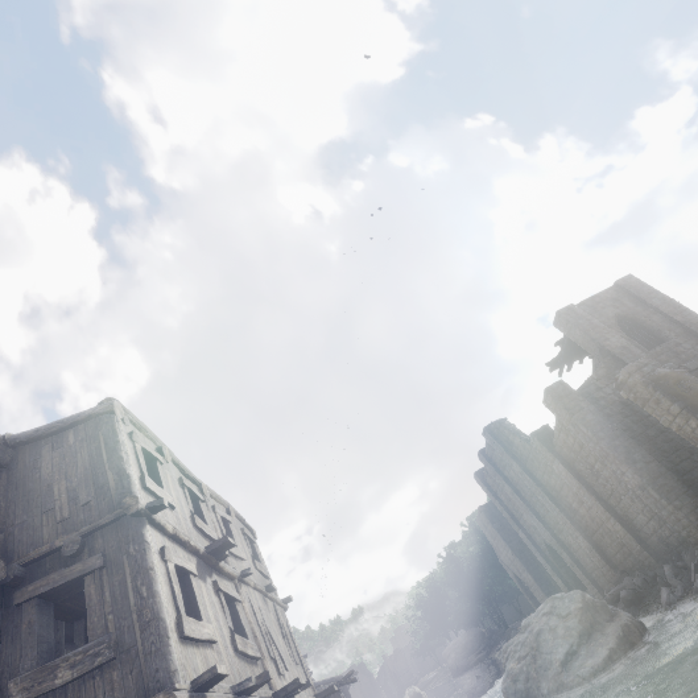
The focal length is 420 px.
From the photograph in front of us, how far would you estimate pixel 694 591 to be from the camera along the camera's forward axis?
18.6 m

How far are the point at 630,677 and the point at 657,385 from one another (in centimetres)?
1103

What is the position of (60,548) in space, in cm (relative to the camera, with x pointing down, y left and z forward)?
(324, 471, 669)

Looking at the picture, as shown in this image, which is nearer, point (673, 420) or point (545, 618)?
point (673, 420)

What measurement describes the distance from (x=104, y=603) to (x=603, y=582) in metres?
33.4

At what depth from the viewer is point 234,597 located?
9465mm

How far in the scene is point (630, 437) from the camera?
72.4 feet

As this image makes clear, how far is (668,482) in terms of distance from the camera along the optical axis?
20295mm

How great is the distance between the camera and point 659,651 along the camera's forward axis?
56.8 feet

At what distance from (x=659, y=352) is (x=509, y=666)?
1863cm

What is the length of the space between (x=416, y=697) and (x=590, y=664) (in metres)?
47.6

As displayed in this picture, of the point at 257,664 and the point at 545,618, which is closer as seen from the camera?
the point at 257,664

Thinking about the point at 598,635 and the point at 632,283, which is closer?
the point at 598,635

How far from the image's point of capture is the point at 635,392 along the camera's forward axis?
62.0ft

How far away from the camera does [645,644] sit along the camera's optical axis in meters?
17.2

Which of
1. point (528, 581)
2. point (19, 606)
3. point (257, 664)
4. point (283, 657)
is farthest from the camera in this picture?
point (528, 581)

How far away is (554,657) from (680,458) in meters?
10.9

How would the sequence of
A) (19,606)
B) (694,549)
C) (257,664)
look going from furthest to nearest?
(694,549) → (257,664) → (19,606)

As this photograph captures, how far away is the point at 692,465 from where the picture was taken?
20841 mm

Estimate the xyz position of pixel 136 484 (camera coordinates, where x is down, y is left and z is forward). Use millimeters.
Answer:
(2447, 3843, 7459)

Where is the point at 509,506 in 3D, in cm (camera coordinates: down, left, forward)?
(1384, -1404, 3819)

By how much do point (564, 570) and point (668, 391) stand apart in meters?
23.2

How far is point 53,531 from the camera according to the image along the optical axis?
273 inches
